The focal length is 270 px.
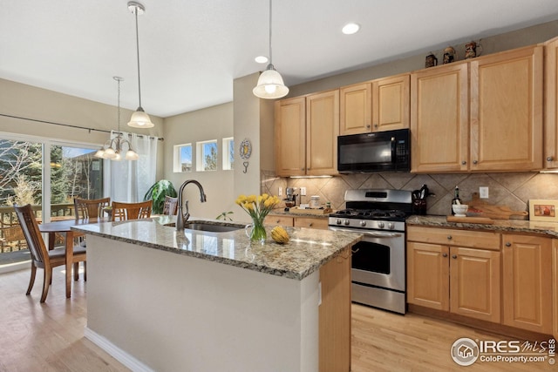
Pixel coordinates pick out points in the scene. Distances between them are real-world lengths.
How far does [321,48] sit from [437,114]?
54.6 inches

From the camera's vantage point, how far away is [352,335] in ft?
7.30

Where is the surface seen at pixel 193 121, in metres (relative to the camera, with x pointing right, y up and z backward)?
(-1.70, 1.28, -5.29)

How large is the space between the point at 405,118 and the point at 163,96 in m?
3.70

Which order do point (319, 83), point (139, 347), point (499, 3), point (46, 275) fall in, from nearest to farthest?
point (139, 347)
point (499, 3)
point (46, 275)
point (319, 83)

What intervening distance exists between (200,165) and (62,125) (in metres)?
2.24

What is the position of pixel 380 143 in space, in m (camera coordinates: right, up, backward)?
(1.12, 0.47, -2.94)

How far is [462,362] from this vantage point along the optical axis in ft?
6.27

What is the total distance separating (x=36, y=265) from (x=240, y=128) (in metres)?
2.85

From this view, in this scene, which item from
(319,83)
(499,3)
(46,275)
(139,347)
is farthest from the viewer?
(319,83)

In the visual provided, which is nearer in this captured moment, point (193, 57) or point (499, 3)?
point (499, 3)

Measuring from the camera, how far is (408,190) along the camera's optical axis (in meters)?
3.10

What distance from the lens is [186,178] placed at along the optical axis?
213 inches

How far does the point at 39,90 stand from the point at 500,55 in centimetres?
582

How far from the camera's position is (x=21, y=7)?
7.24ft

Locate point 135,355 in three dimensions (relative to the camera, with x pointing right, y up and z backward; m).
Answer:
(-0.96, -1.14, -1.79)

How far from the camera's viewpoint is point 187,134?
17.6 feet

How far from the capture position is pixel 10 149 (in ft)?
12.6

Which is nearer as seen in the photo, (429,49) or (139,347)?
(139,347)

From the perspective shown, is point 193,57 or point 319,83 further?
point 319,83

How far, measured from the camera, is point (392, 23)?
2.44 m

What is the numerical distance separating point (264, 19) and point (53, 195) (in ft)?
14.1

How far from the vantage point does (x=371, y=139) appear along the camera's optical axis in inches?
118
